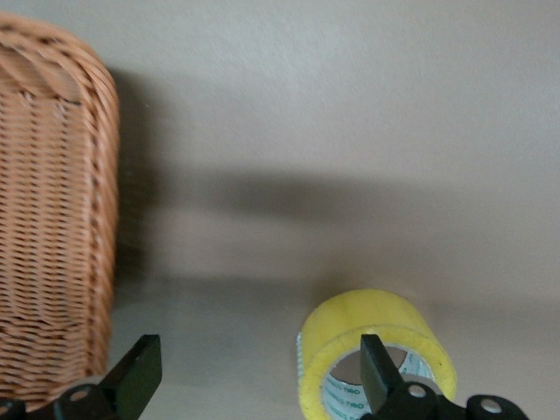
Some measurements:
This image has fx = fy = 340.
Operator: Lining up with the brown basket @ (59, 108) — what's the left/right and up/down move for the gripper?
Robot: In the plane at right angles to the fingers, the tool must move to align with the brown basket @ (59, 108) by 0.138 m to the left and 0.126 m up.
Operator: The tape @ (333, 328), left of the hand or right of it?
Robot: To grasp the tape @ (333, 328), the jaws have to slide right.
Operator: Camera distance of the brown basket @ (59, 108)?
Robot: The camera is separated from the brown basket @ (59, 108) by 0.222 m.
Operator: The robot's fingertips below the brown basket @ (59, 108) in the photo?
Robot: Yes.
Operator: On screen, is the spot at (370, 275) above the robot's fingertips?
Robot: Yes.
